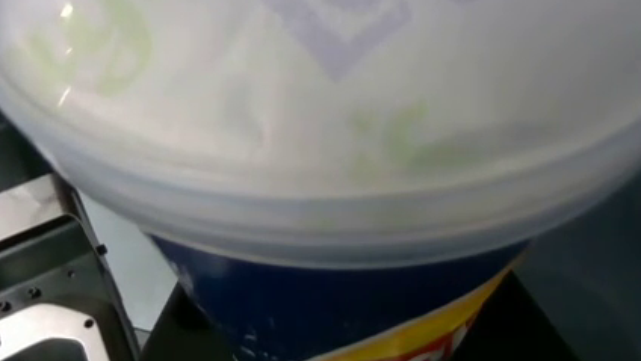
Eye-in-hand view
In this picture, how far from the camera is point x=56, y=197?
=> ~420 mm
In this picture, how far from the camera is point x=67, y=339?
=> ~367 mm
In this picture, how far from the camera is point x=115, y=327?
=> ~384 mm
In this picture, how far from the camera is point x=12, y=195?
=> ~414 mm
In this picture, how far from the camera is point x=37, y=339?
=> ~364 mm
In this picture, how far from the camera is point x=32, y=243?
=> ~401 mm
